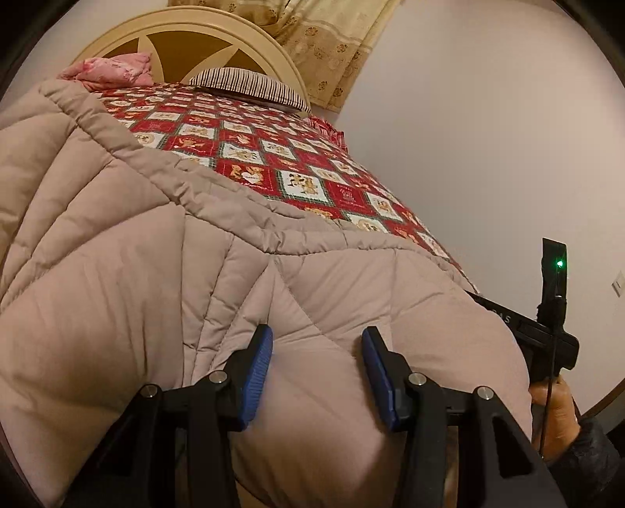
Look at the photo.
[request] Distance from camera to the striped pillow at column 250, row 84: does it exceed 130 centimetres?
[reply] No.
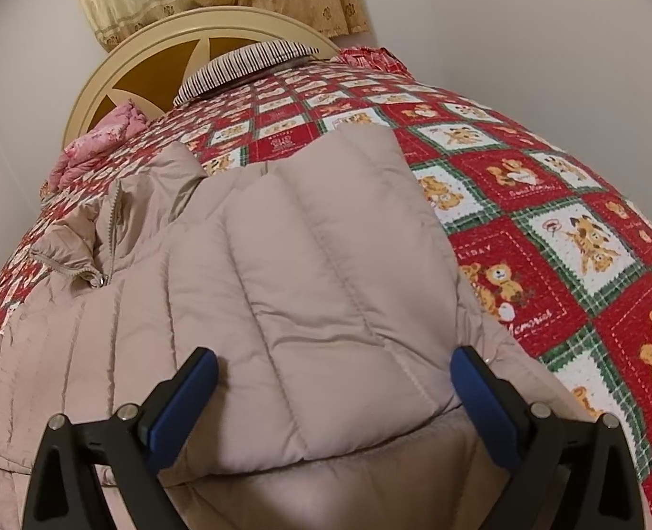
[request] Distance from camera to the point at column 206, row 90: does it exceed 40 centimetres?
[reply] Yes.
